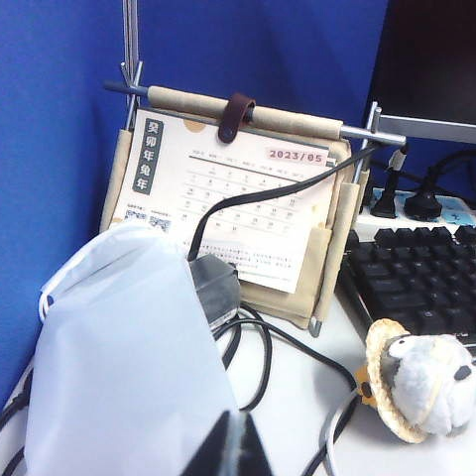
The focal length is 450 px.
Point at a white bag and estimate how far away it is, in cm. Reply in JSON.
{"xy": [131, 391], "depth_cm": 22.4}
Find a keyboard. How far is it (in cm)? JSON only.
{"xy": [416, 278], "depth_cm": 37.5}
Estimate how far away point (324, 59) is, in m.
0.509
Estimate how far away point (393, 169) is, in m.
0.450
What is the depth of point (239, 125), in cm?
34.6
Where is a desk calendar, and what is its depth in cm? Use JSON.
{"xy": [182, 169], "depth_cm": 36.0}
